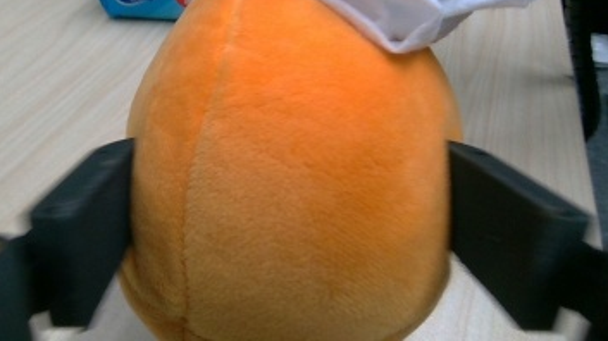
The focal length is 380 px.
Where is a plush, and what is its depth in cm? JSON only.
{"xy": [293, 123], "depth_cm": 7.1}
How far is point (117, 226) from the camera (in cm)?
7.5
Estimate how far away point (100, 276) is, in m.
0.069
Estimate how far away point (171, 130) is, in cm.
7.6
